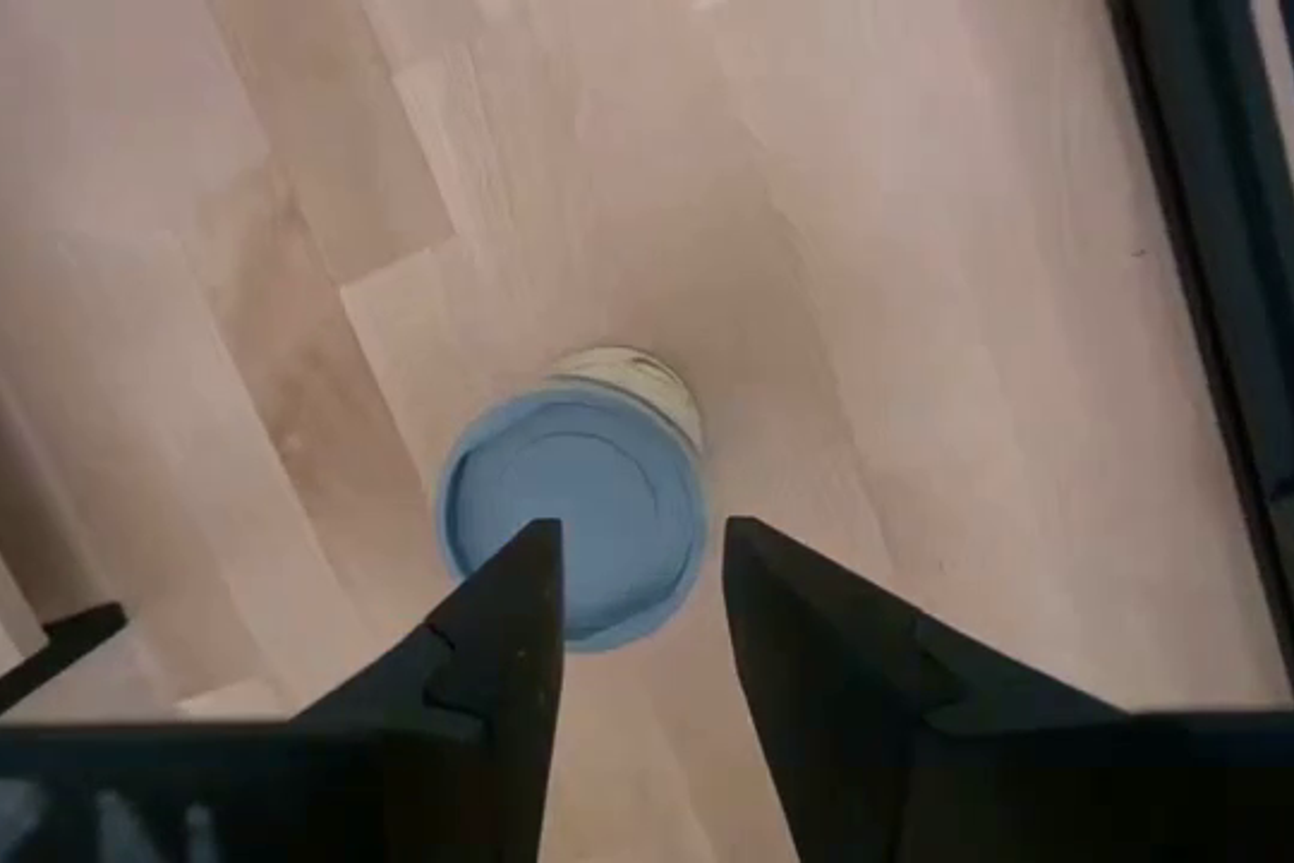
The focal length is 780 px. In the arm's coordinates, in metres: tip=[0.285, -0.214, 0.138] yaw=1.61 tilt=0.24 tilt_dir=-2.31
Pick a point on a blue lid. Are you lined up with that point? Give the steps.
Blue lid: at (571, 456)
Going straight down, the gripper lands at: (675, 457)
Offset right in the image ≈ -0.024 m
Offset up in the image ≈ -0.002 m
Image right, in the arm's axes = (cos(yaw), sin(yaw)) = (cos(1.61), sin(1.61)) = (-0.039, 0.999)
Image up, in the arm's axes = (-sin(yaw), cos(yaw)) = (-0.999, -0.039)
Move = offset right × image right + offset up × image up = -0.024 × (-0.039, 0.999) + (-0.002) × (-0.999, -0.039) = (0.003, -0.024) m
Target = tip + move = (0.285, -0.214) + (0.003, -0.024) = (0.288, -0.238) m
Length of the move = √(0.003² + (-0.024)²) = 0.024 m
Lined up (within 0.02 m)? 0.024 ≥ 0.02, so no
